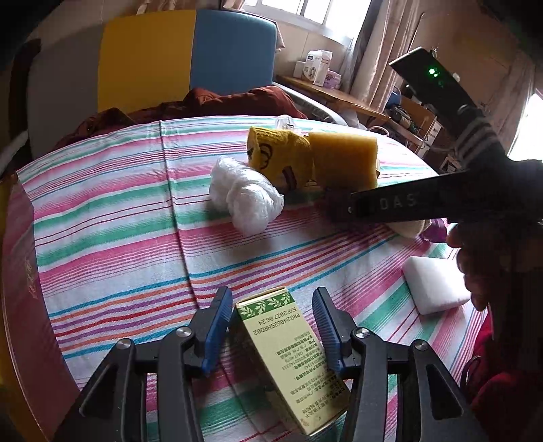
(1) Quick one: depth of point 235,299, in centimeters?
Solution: 12.2 centimeters
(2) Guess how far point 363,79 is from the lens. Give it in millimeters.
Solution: 1056 millimeters
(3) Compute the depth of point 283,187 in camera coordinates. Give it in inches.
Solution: 7.7 inches
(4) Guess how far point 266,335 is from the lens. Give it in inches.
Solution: 3.3 inches
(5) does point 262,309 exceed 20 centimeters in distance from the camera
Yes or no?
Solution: no
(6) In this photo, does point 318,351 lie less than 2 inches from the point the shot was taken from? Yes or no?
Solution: no
